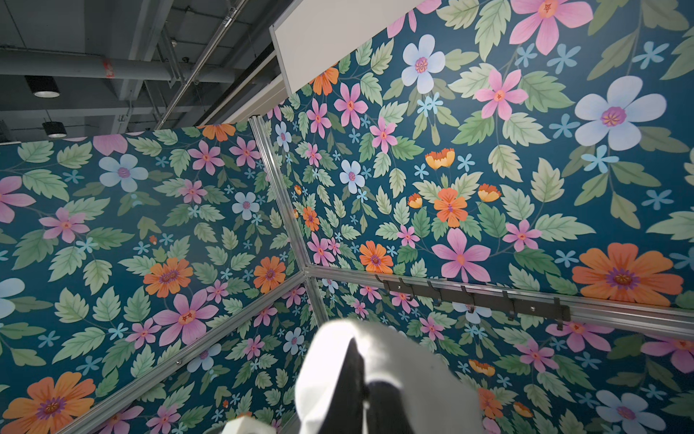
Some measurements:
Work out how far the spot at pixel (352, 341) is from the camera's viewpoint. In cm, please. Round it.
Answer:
About 9 centimeters from the camera.
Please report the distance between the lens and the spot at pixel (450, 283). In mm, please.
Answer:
About 573 millimeters from the camera.
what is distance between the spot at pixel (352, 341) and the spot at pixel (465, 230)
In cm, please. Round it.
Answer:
Around 49 centimeters.
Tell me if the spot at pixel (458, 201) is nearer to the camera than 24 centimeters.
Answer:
No
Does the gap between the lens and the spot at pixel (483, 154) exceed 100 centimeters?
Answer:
No
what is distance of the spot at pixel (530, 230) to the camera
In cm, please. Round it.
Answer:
The spot at pixel (530, 230) sits about 45 centimeters away.
